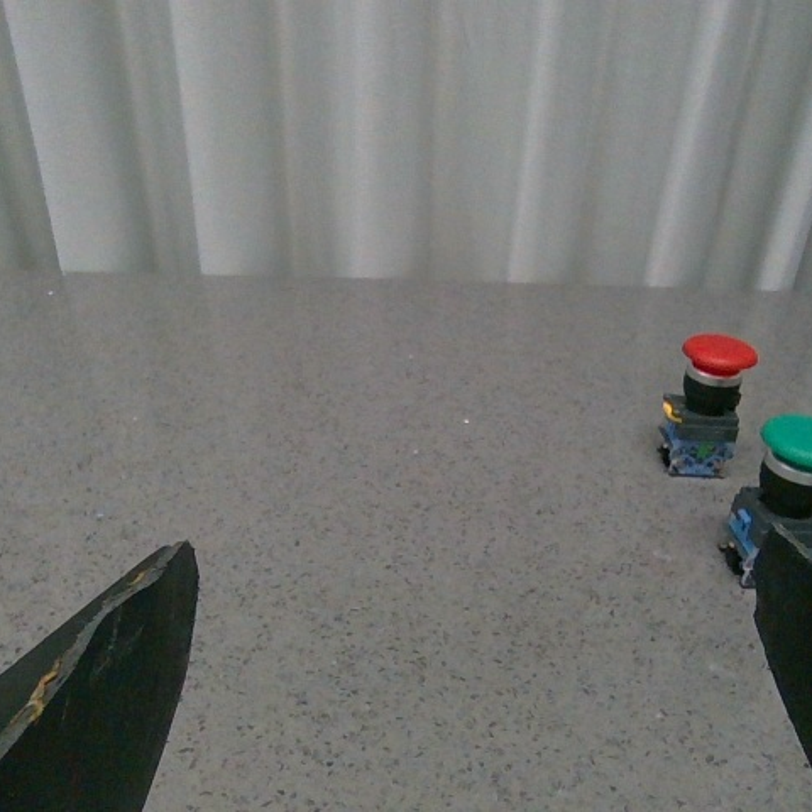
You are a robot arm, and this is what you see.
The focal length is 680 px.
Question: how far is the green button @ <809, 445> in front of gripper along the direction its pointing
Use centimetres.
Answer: Estimated 15.2 cm.

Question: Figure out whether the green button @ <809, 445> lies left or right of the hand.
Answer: Right, as far as I can tell.

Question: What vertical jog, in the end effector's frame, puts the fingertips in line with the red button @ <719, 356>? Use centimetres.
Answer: The gripper's vertical error to the red button @ <719, 356>, expressed in its own frame, is 7.8 cm down.

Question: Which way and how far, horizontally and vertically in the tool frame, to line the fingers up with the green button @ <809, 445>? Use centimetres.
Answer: It's 15.7 cm right and 7.7 cm down in the gripper's frame.

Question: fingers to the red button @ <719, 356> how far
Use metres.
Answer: I'd put it at 0.297 m.

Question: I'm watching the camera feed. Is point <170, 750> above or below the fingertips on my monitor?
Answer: In the shot, point <170, 750> is below the fingertips.

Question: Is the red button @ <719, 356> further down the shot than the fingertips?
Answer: No.

